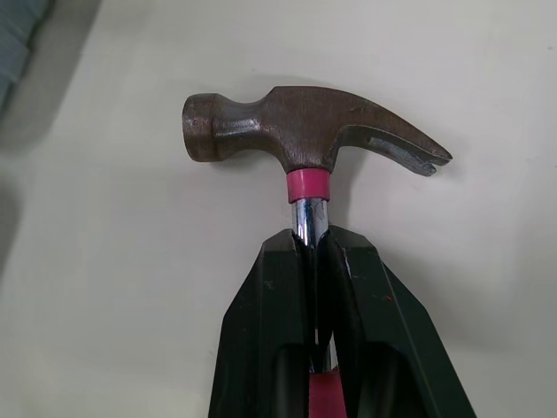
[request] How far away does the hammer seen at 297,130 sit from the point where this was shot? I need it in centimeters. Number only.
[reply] 9.7
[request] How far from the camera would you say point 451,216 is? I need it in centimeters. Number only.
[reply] 9.8
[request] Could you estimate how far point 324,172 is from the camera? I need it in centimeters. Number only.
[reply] 9.7
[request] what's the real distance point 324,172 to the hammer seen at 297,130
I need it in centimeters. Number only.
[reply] 1.4
